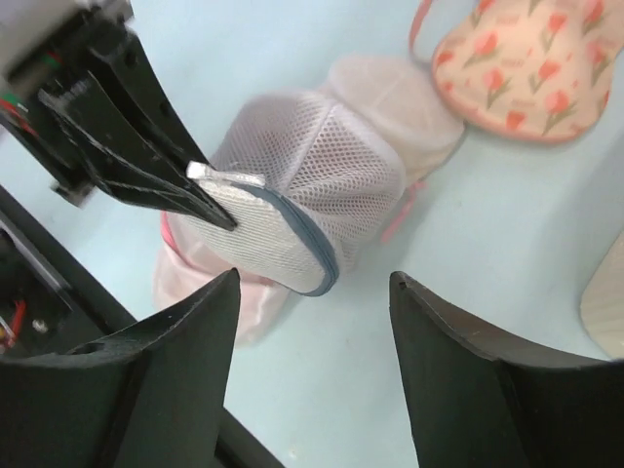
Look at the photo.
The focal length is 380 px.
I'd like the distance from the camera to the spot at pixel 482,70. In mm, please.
396 mm from the camera.
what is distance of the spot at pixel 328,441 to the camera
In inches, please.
About 14.5 in from the camera.
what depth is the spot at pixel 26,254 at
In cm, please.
Looks like 53.0 cm.
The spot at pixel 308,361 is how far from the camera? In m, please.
Maybe 0.397 m.
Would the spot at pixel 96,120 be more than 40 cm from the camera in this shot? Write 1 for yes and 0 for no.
0
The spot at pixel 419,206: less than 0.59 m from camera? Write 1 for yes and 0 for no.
1
